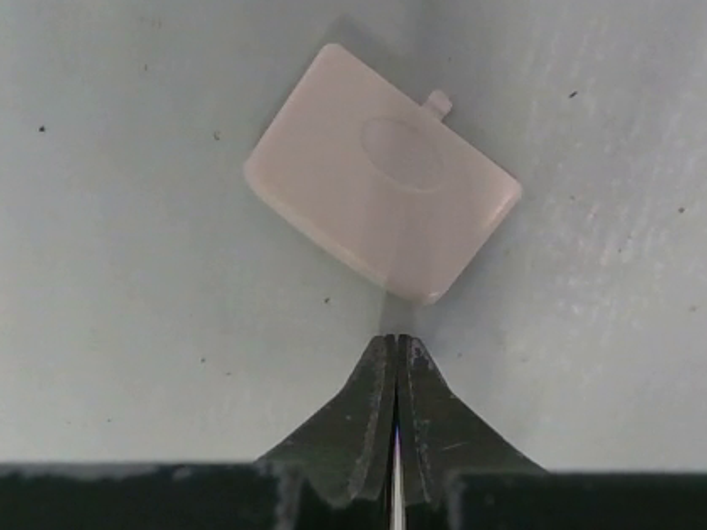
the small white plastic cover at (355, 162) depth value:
0.139 metres
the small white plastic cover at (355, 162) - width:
0.050 metres
